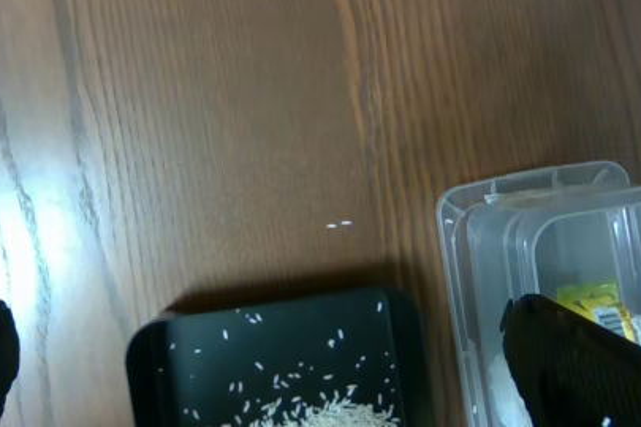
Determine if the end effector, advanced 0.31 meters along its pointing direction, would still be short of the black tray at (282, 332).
No

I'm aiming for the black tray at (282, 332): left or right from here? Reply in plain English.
Aligning the TCP with the black tray at (282, 332) requires a shift to the right.

